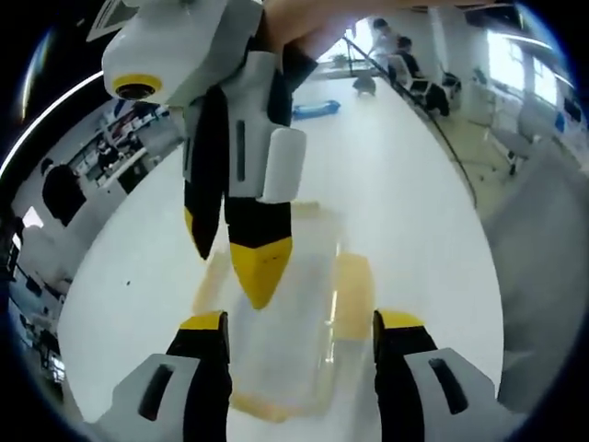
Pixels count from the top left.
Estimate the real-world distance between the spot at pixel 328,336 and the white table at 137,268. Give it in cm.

38.2

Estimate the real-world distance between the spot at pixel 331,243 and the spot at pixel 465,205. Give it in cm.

21.7

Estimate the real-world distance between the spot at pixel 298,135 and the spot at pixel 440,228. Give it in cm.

23.0

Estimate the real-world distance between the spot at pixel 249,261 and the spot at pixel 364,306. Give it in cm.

13.7

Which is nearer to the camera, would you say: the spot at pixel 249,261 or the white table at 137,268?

spot at pixel 249,261

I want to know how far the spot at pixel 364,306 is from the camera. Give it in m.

0.173

